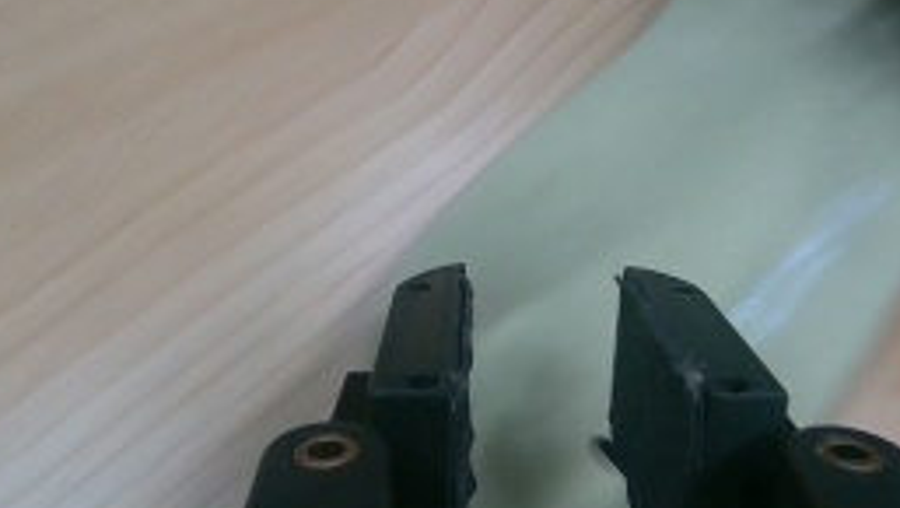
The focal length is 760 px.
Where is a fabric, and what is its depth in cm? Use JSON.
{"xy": [768, 159], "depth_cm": 17.1}
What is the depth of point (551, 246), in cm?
15.4
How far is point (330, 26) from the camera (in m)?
0.178
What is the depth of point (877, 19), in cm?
19.4
